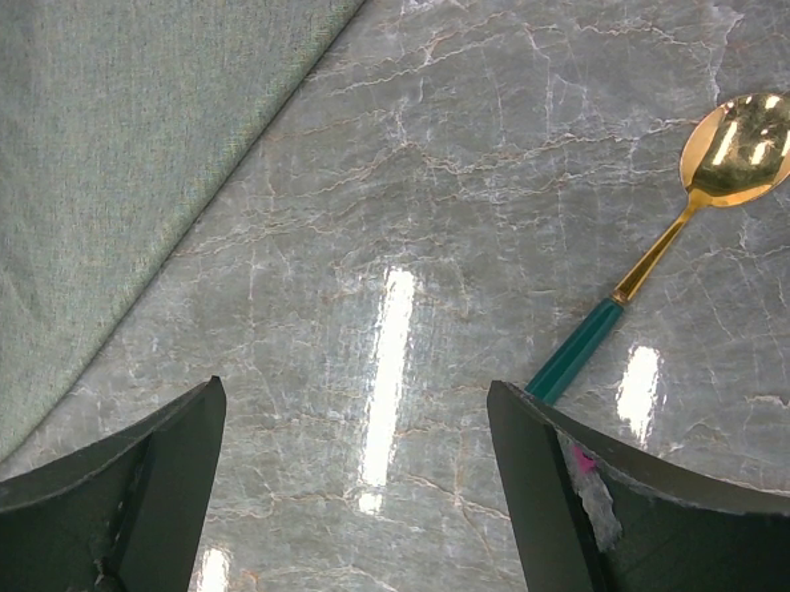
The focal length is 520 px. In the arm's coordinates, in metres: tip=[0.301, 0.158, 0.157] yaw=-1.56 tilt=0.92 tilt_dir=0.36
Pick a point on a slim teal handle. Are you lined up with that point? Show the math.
Slim teal handle: at (557, 373)
Going straight down, the gripper lands at: (467, 352)
Gap right in the picture ≈ 0.047 m
Gap up in the picture ≈ -0.009 m
Picture right, in the arm's axes = (cos(yaw), sin(yaw)) = (cos(-1.56), sin(-1.56)) = (0.011, -1.000)
Picture up, in the arm's axes = (-sin(yaw), cos(yaw)) = (1.000, 0.011)
Move = gap right × picture right + gap up × picture up = 0.047 × (0.011, -1.000) + (-0.009) × (1.000, 0.011) = (-0.008, -0.047) m
New position = tip + move = (0.301, 0.158) + (-0.008, -0.047) = (0.293, 0.111) m
Length of the move = √((-0.008)² + (-0.047)²) = 0.048 m
Lined up (within 0.02 m)? 0.048 ≥ 0.02, so no
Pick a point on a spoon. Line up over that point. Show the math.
Spoon: at (734, 160)
Going straight down, the gripper lands at: (467, 352)
Gap right in the picture ≈ 0.115 m
Gap up in the picture ≈ 0.082 m
Picture right, in the arm's axes = (cos(yaw), sin(yaw)) = (cos(-1.56), sin(-1.56)) = (0.011, -1.000)
Picture up, in the arm's axes = (-sin(yaw), cos(yaw)) = (1.000, 0.011)
Move = gap right × picture right + gap up × picture up = 0.115 × (0.011, -1.000) + 0.082 × (1.000, 0.011) = (0.083, -0.114) m
New position = tip + move = (0.301, 0.158) + (0.083, -0.114) = (0.384, 0.044) m
Length of the move = √(0.083² + (-0.114)²) = 0.141 m
Already lined up (within 0.02 m)? 0.141 ≥ 0.02, so no
